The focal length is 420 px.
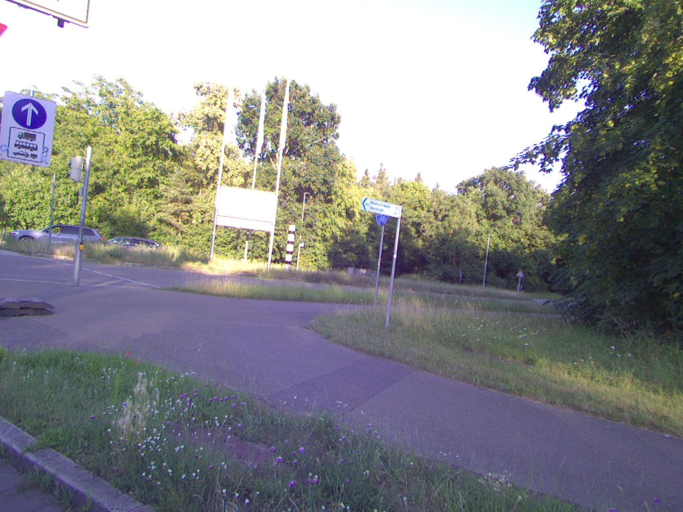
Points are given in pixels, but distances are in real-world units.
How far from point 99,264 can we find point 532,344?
17.5 meters

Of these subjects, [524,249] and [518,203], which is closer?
[518,203]

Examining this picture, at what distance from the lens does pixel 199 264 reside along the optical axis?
21001 mm

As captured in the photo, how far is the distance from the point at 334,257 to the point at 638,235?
4235cm

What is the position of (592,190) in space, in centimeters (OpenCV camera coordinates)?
(524, -131, 911)

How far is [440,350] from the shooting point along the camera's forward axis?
7.24 metres

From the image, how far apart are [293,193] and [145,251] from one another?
89.5ft

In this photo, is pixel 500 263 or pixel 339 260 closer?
pixel 339 260

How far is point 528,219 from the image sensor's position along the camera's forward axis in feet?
248

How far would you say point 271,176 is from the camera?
45.6 m

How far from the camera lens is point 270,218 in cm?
2369

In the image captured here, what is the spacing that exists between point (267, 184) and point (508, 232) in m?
44.4

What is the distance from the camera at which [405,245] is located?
2609 inches

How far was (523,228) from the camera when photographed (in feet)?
246

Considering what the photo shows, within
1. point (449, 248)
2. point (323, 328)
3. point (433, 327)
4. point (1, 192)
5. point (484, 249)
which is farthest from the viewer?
point (484, 249)

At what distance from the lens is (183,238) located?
43.9 meters

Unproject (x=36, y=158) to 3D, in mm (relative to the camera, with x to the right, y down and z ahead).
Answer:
(-4285, -1311, 5757)

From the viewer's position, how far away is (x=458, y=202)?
212 ft

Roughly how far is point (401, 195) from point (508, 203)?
1826 cm

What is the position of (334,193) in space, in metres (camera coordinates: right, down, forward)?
(-0.91, -8.01, 56.97)

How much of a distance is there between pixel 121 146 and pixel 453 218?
4651 cm

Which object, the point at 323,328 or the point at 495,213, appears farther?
the point at 495,213

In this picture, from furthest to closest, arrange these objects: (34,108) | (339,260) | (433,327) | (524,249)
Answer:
(524,249)
(339,260)
(433,327)
(34,108)
